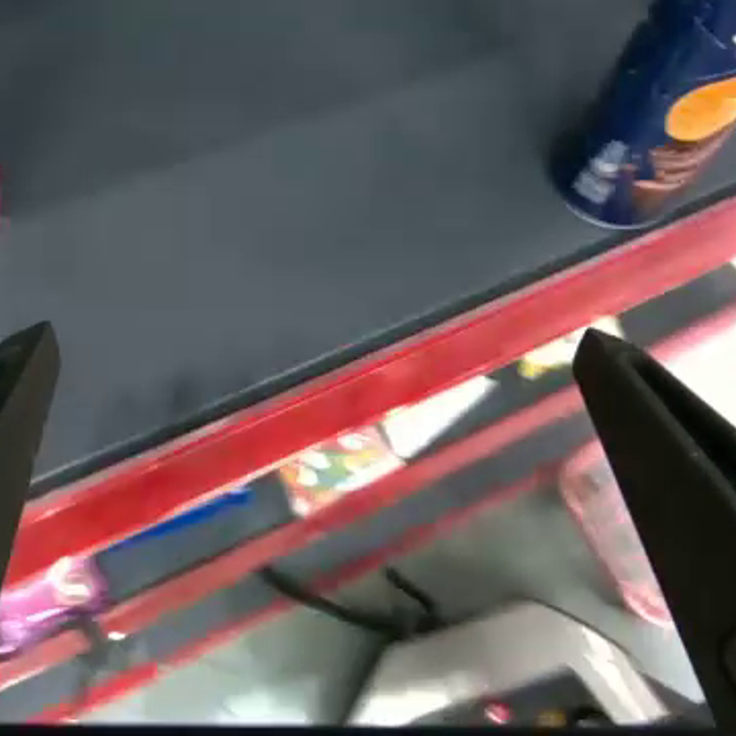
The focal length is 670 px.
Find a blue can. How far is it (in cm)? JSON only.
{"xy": [710, 50], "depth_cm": 24.7}
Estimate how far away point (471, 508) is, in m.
1.09
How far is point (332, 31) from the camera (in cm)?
38.5
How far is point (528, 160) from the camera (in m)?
0.35
